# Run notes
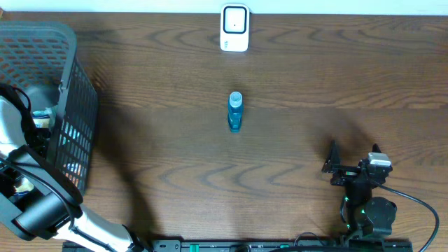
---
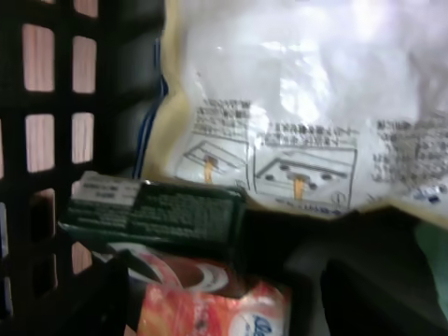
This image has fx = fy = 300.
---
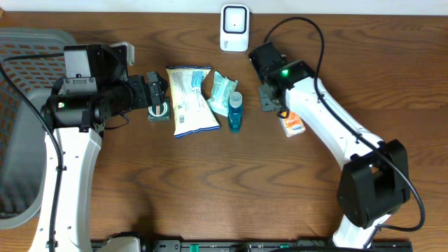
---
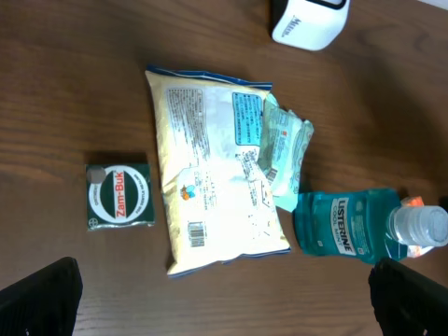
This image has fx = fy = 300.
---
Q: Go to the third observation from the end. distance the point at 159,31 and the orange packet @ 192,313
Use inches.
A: 5.6
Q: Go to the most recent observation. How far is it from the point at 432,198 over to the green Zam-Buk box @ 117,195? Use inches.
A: 18.6
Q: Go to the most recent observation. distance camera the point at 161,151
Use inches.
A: 12.3
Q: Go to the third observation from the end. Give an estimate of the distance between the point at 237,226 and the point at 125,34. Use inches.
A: 4.5
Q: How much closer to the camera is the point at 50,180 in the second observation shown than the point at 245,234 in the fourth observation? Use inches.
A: 6.5
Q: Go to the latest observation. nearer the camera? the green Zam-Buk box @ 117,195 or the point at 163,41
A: green Zam-Buk box @ 117,195
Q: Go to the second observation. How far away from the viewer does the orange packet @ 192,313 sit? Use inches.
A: 5.9
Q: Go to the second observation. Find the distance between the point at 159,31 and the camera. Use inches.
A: 6.0
